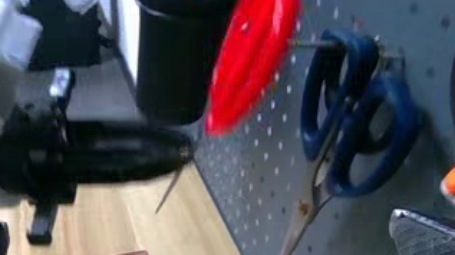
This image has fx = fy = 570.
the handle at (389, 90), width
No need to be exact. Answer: 4 centimetres
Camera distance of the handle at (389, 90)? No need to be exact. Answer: 28 centimetres
